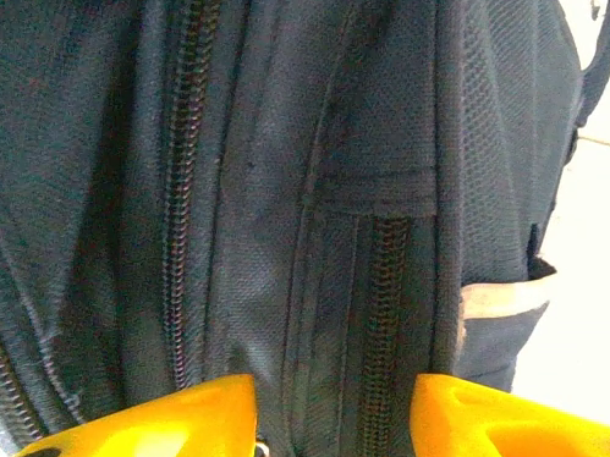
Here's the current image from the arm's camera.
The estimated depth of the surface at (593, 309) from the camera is 629 mm.
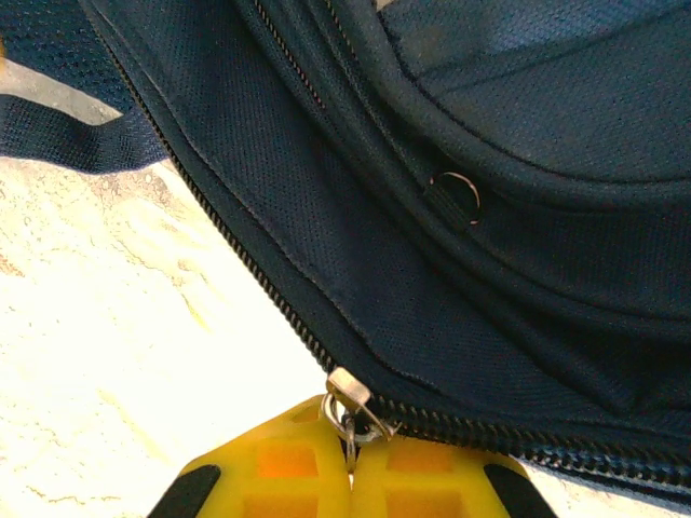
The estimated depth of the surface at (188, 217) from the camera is 165 mm.
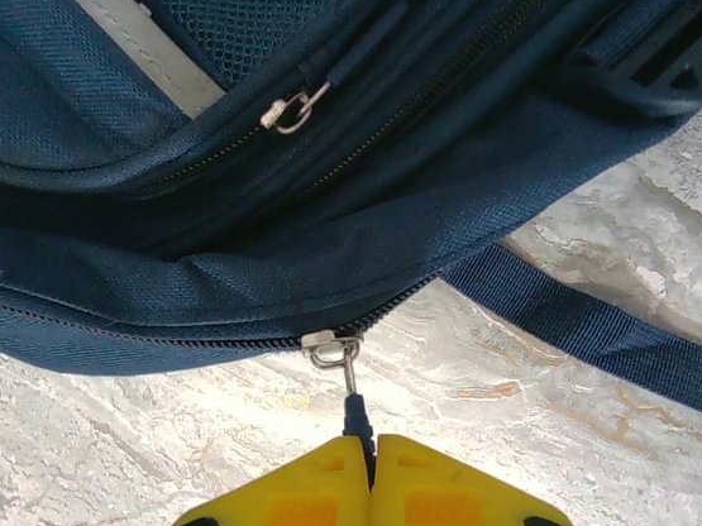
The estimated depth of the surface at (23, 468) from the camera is 241 mm.
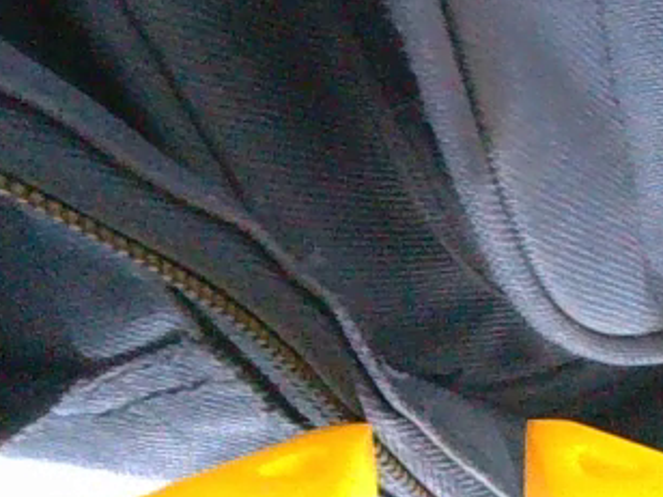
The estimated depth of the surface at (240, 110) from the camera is 93 mm.
